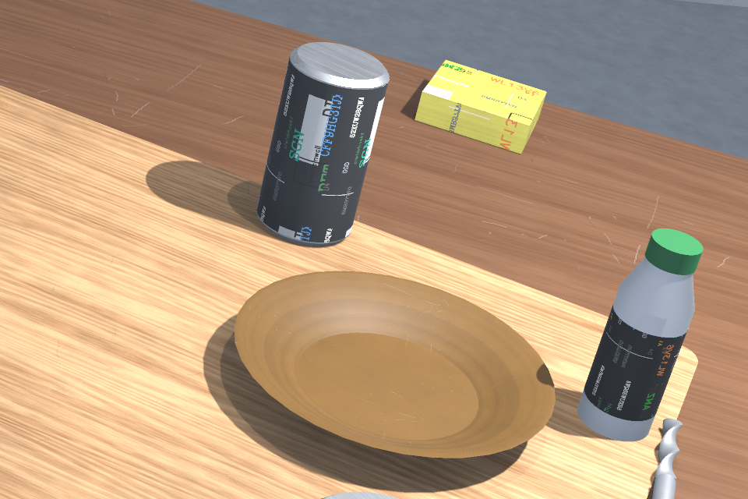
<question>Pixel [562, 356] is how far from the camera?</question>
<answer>About 99.1 centimetres.</answer>
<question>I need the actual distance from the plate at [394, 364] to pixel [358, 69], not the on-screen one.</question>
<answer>About 20.0 centimetres.</answer>
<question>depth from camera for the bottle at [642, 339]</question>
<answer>About 88.8 centimetres.</answer>
